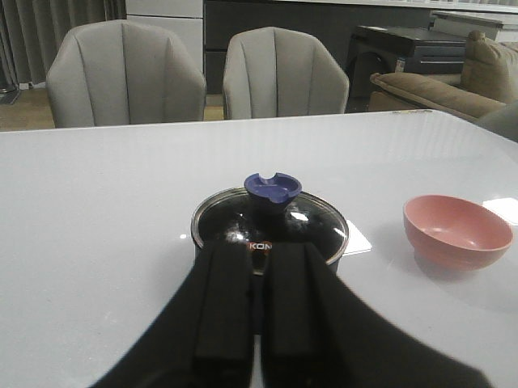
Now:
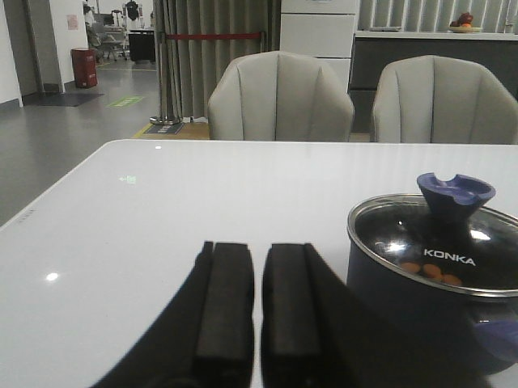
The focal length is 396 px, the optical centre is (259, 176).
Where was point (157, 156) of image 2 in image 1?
out of view
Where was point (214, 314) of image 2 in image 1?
on the gripper
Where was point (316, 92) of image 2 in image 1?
[167, 66]
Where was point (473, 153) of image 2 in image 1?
[306, 126]
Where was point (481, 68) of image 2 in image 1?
[314, 40]
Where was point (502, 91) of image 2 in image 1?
[331, 62]
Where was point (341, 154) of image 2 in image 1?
[194, 136]
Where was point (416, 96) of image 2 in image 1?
[261, 68]
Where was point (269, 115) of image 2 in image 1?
[119, 89]
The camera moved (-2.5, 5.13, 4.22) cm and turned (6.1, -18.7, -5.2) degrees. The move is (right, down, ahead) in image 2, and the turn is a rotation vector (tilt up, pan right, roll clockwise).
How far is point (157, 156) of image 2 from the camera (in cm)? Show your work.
In image 1: out of view, so can't triangulate
Depth by eye ≈ 79.6 cm
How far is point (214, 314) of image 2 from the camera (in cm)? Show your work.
In image 1: it moves with the camera, so can't triangulate
Depth by eye ≈ 8.3 cm
